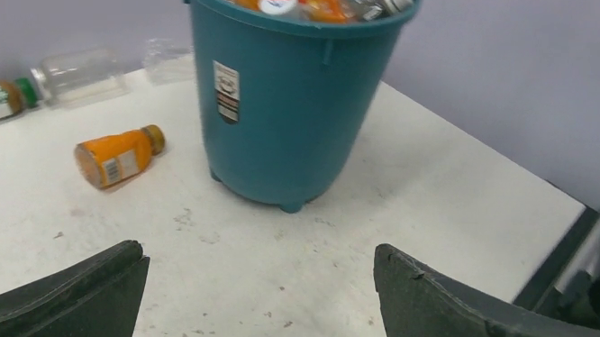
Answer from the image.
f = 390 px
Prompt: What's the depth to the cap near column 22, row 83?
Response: 59.5 centimeters

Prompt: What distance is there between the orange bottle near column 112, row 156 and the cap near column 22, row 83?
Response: 23.5 centimeters

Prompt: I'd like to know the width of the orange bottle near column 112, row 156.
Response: 5.8 centimeters

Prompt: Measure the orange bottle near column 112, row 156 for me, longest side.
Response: 12.0 centimeters

